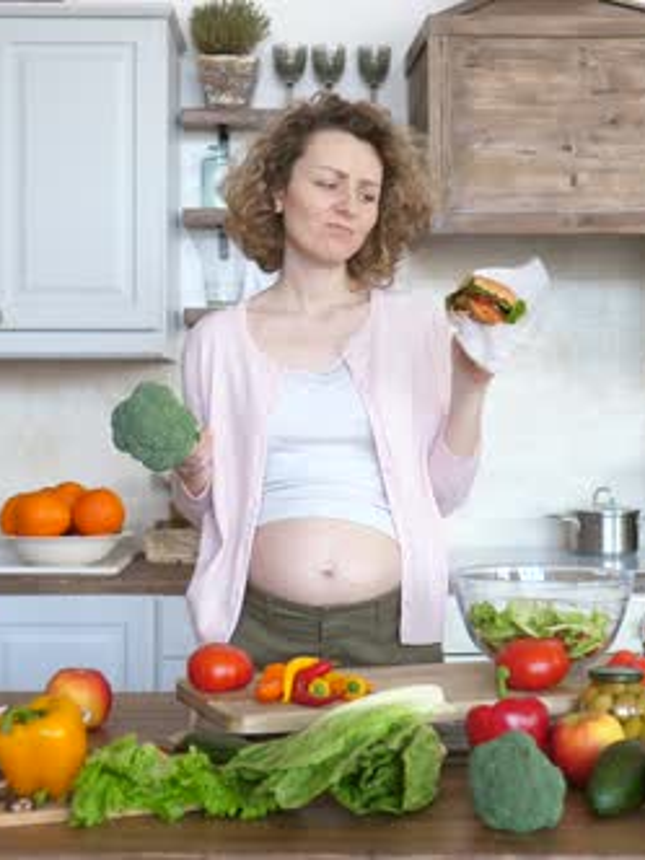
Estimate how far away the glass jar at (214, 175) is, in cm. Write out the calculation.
Edges: (215, 143), (213, 208)
True span: about 17.0 cm
Span in the image = sqrt((215 - 213)^2 + (208 - 143)^2) = 65 px
Focal length: about 1530 px
Depth = focal length * true span / span in the image = 1530 * 17.0 / 65 = 400.2 cm
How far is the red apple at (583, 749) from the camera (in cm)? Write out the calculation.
Edges: (616, 718), (564, 775)
True span: about 8.3 cm
Span in the image = sqrt((616 - 564)^2 + (775 - 718)^2) = 77 px
Depth = focal length * true span / span in the image = 1530 * 8.3 / 77 = 164.9 cm
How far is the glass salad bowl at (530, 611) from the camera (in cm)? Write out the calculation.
Edges: (453, 593), (628, 599)
True span: about 22.6 cm
Span in the image = sqrt((628 - 453)^2 + (599 - 593)^2) = 175 px
Depth = focal length * true span / span in the image = 1530 * 22.6 / 175 = 197.6 cm
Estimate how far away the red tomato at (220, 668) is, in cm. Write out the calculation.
Edges: (185, 668), (255, 668)
True span: about 8.4 cm
Span in the image = 255 - 185 = 70 px
Depth = focal length * true span / span in the image = 1530 * 8.4 / 70 = 183.6 cm
